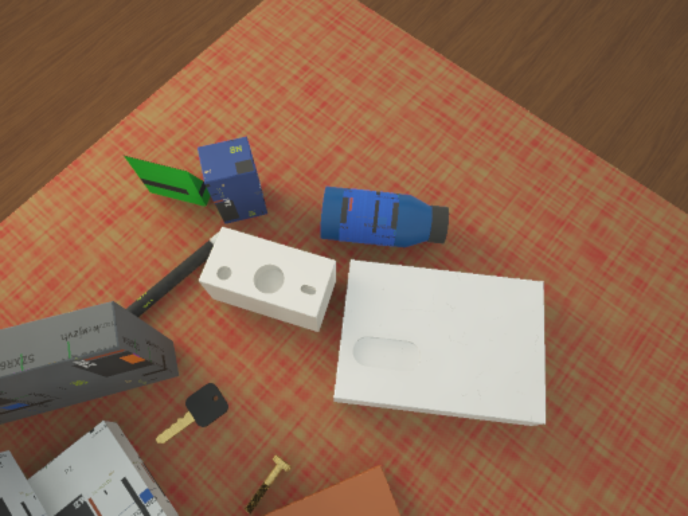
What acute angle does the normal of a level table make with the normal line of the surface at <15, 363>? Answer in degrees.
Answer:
0°.
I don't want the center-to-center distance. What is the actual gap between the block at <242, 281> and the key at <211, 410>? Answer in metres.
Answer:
0.062 m.
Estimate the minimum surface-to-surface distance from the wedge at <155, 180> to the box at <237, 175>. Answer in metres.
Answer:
0.005 m.
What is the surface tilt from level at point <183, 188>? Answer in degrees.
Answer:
90°.
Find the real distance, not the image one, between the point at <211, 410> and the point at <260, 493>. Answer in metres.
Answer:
0.069 m.
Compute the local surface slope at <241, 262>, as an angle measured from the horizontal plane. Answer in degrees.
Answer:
0°.
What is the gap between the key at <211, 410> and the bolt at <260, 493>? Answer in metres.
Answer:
0.049 m.
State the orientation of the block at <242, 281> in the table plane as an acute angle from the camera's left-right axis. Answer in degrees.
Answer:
18°.
